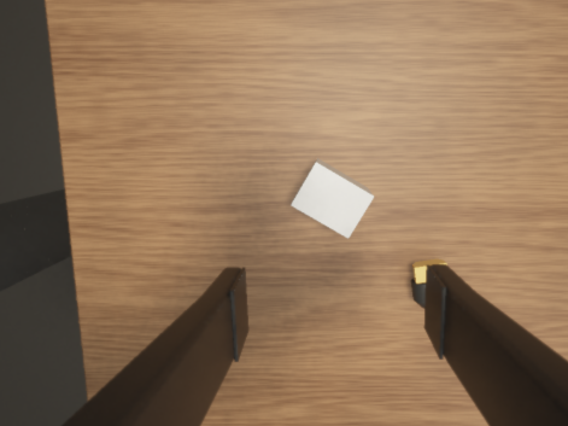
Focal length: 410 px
Could you estimate how far the block at x=332, y=198 is from the camera in metres? Roughly is fine. Answer in a sentence.
The depth is 0.24 m.

How far does pixel x=455, y=134 lie from the point of view of this shot in metres? Roughly is fine. Tell me briefly.
Close to 0.27 m.

Depth reading at pixel x=92, y=75 in metres? Roughly is fine. Answer in a sentence.
That's 0.28 m.

From the camera's point of view, is pixel x=109, y=297 or pixel x=6, y=383 farther away? Answer in a sentence.
My answer is pixel x=6, y=383.

Range to pixel x=527, y=193 in metres? Roughly is fine. Tell me briefly.
Roughly 0.27 m.

Give me the depth of pixel x=362, y=51. Give it in metres. Roughly is fine. Answer in a sentence.
It's roughly 0.26 m from the lens.

